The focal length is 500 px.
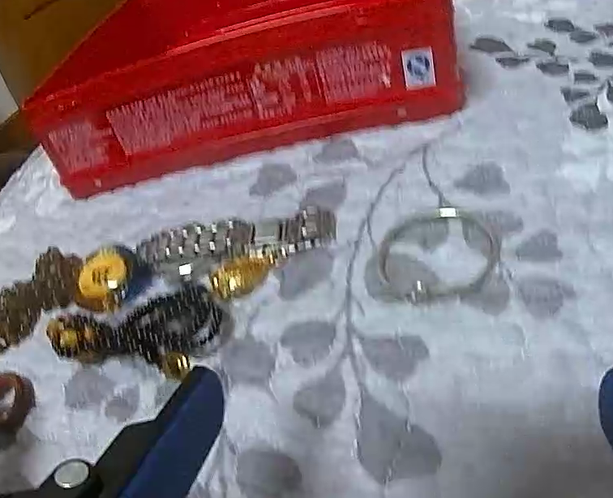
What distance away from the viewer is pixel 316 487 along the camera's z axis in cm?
13.6

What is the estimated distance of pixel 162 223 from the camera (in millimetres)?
246

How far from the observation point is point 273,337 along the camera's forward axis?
0.18m

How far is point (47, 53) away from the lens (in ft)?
4.34

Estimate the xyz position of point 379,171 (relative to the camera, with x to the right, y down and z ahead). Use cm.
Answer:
(3.3, -3.6, 22.6)

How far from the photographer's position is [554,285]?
0.517 ft

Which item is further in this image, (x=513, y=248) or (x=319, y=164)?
(x=319, y=164)

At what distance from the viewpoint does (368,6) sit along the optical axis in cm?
20.4

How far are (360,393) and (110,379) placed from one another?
4.02 inches

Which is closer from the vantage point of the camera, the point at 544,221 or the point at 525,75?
the point at 544,221

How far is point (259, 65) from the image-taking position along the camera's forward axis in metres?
0.23

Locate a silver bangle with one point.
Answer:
[439,255]

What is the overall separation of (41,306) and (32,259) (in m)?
0.05

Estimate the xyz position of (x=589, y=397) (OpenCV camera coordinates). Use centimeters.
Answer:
(8.2, 4.6, 12.7)

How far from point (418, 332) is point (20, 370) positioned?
182mm

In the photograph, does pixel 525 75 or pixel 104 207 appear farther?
pixel 104 207

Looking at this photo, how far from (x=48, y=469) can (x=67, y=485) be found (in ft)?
0.39

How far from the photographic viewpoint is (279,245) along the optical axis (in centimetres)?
20.8
